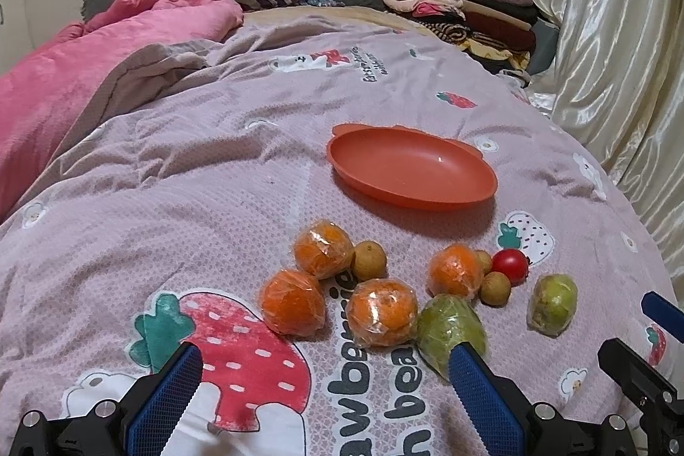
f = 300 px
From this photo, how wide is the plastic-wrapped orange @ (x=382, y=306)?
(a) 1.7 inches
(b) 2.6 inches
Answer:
a
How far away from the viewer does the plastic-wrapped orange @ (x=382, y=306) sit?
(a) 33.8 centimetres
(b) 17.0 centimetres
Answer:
b
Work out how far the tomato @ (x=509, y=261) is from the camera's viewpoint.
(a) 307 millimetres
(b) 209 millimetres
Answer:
b
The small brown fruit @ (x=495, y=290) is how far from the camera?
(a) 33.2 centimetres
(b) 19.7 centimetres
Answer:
b
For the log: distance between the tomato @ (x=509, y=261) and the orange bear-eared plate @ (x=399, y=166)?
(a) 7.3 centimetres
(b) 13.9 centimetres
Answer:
b
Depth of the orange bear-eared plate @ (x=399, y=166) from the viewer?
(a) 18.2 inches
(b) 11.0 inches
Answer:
b
